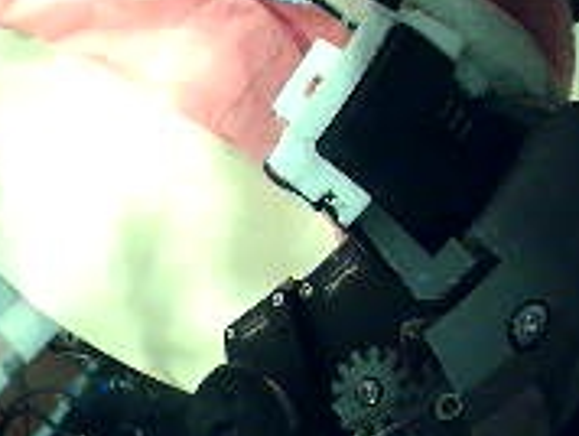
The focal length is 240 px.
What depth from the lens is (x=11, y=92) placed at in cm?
10.6

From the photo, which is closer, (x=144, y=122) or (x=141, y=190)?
(x=144, y=122)

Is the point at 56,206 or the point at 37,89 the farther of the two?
the point at 56,206

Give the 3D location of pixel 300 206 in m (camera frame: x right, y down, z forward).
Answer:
(0.008, -0.008, 0.177)

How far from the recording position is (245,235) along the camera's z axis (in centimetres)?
18.5

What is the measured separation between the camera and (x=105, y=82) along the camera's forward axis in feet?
0.397

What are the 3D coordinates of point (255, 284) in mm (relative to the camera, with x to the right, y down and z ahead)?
(-26, 56, 208)

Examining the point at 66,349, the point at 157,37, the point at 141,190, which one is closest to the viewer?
the point at 157,37

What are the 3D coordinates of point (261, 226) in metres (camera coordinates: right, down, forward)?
(-0.019, 0.006, 0.182)

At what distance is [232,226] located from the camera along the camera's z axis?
0.181m

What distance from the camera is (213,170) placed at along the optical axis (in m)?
0.160

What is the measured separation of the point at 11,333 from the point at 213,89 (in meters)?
0.447

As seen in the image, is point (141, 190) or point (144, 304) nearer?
point (141, 190)

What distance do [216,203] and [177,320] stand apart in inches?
5.72

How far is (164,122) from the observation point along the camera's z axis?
140 mm

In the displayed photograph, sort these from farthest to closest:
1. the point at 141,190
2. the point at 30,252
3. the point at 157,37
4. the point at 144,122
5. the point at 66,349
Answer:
the point at 66,349
the point at 30,252
the point at 141,190
the point at 144,122
the point at 157,37

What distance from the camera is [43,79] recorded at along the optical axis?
10.9 centimetres

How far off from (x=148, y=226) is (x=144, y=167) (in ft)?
0.168

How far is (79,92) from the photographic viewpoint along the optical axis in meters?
0.121

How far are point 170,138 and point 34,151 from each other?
0.499 ft

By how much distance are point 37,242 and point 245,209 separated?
0.254 m

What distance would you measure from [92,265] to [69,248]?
0.032m

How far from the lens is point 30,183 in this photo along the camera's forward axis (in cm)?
15.3
